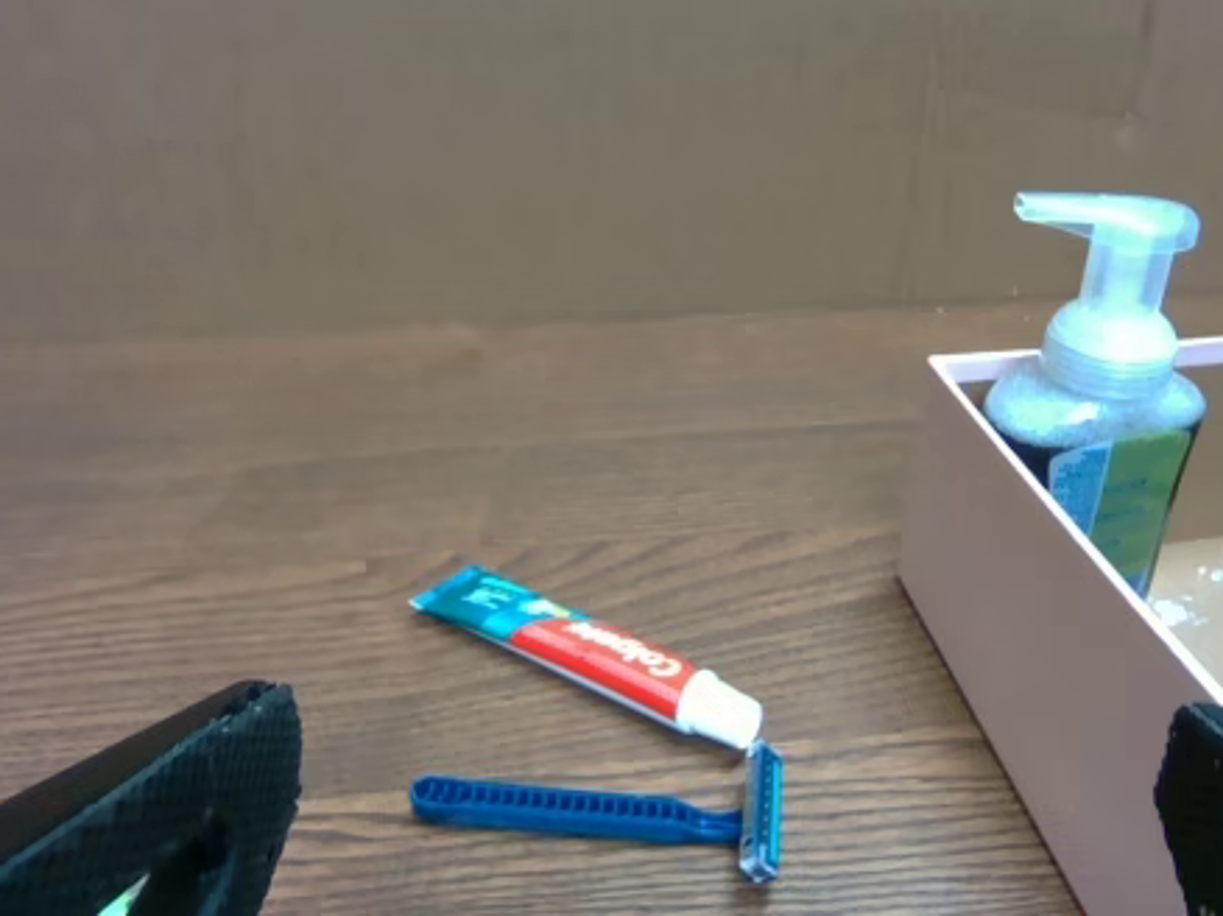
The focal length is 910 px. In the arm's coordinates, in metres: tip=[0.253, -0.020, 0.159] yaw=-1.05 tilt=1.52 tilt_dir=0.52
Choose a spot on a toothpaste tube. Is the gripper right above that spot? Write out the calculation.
Toothpaste tube: pixel (484, 604)
Going straight down, the gripper lands: below the picture
Gap right in the picture ≈ -0.087 m
Gap up in the picture ≈ 0.201 m
Picture right, in the arm's axes = (cos(yaw), sin(yaw)) = (cos(-1.05), sin(-1.05)) = (0.498, -0.867)
Picture up, in the arm's axes = (-sin(yaw), cos(yaw)) = (0.867, 0.498)
Move = gap right × picture right + gap up × picture up = -0.087 × (0.498, -0.867) + 0.201 × (0.867, 0.498) = (0.131, 0.176) m
Target = tip + move = (0.253, -0.020) + (0.131, 0.176) = (0.384, 0.156) m
Length of the move = √(0.131² + 0.176²) = 0.219 m
Lined up (within 0.02 m)? 0.219 ≥ 0.02, so no
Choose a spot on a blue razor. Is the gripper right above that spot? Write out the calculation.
Blue razor: pixel (453, 802)
Going straight down, the gripper lands: below the picture
Gap right in the picture ≈ -0.077 m
Gap up in the picture ≈ 0.115 m
Picture right, in the arm's axes = (cos(yaw), sin(yaw)) = (cos(-1.05), sin(-1.05)) = (0.498, -0.867)
Picture up, in the arm's axes = (-sin(yaw), cos(yaw)) = (0.867, 0.498)
Move = gap right × picture right + gap up × picture up = -0.077 × (0.498, -0.867) + 0.115 × (0.867, 0.498) = (0.061, 0.124) m
Target = tip + move = (0.253, -0.020) + (0.061, 0.124) = (0.314, 0.104) m
Length of the move = √(0.061² + 0.124²) = 0.138 m
Lined up (within 0.02 m)? 0.138 ≥ 0.02, so no
